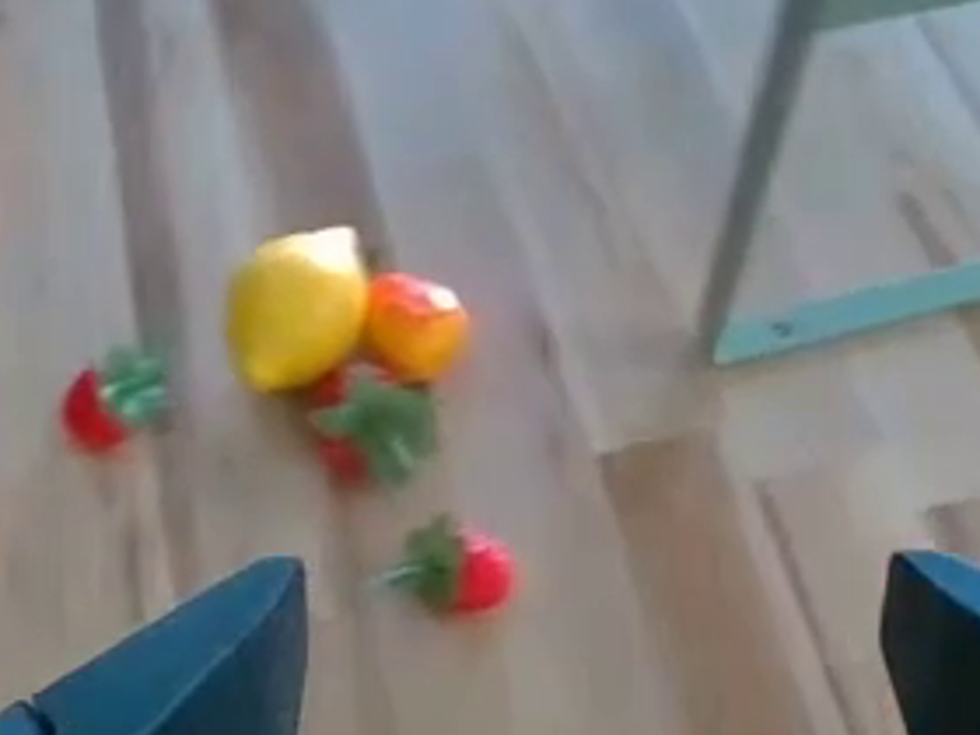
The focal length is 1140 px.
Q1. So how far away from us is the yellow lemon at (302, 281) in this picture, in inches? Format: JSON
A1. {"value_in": 13.4}

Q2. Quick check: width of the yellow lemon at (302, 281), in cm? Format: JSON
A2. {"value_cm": 4.1}

